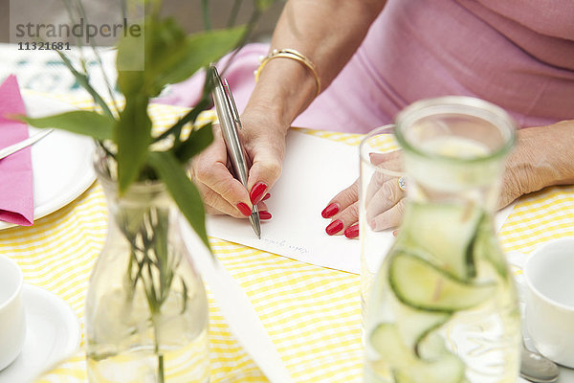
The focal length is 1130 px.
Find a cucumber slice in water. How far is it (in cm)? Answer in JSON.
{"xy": [432, 285], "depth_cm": 57.3}
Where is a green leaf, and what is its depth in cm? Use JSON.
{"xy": [132, 140], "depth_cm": 58.0}
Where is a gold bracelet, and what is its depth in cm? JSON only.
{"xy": [293, 56], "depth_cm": 111.6}
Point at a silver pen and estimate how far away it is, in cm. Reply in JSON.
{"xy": [233, 137], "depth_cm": 91.4}
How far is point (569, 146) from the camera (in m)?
0.953
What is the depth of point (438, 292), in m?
0.573
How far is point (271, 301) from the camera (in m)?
0.809
